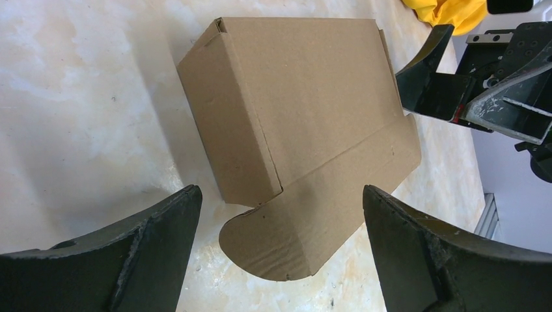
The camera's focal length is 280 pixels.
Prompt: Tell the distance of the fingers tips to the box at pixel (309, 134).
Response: 40 millimeters

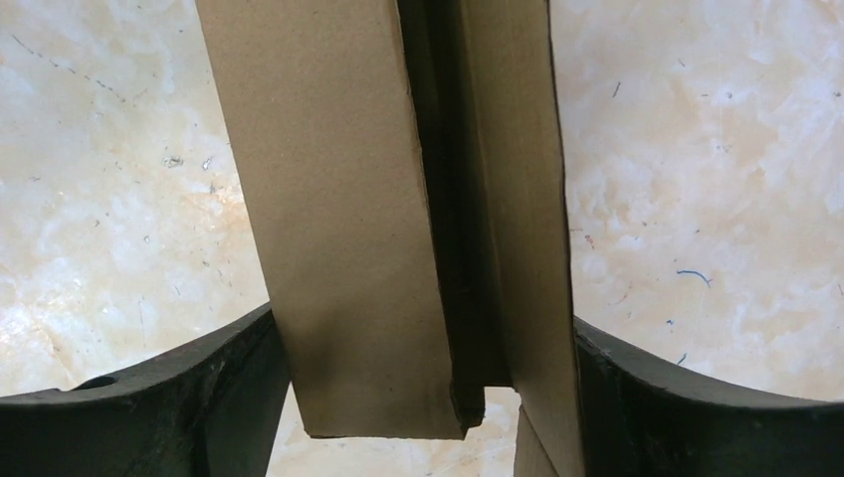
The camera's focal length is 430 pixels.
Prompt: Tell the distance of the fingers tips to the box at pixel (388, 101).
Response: 76 millimeters

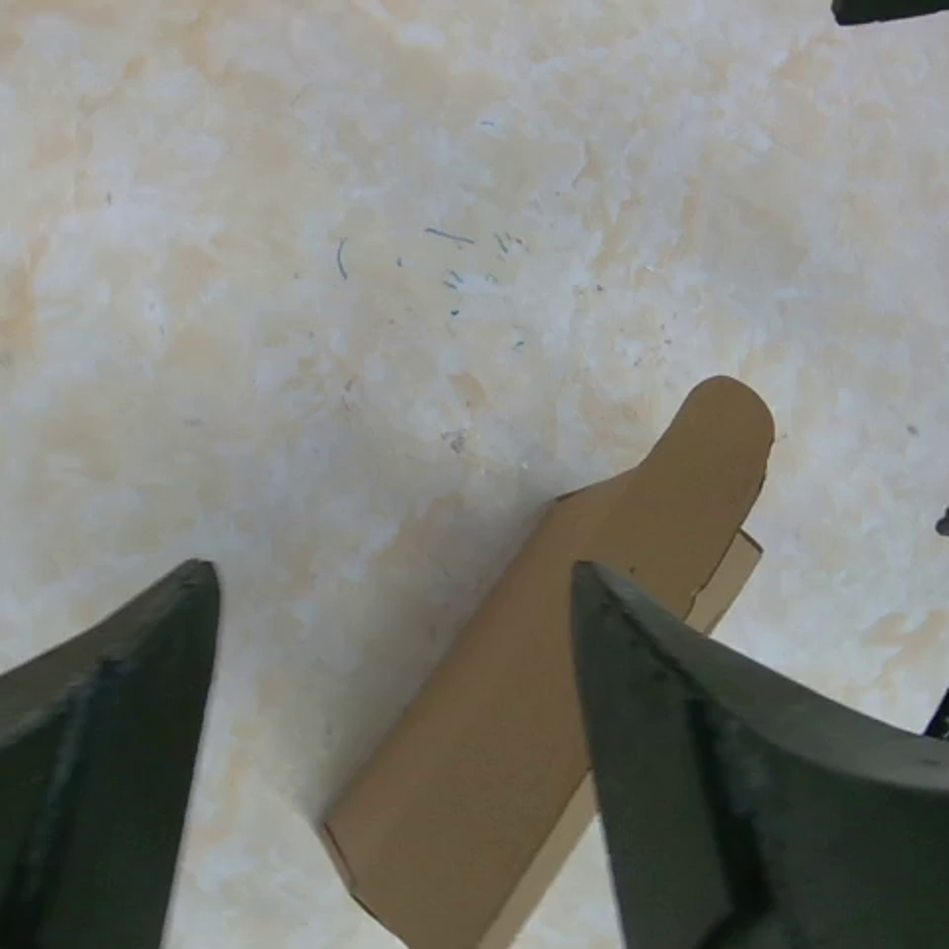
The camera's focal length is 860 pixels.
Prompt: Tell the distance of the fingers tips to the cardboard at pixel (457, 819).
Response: 140 millimeters

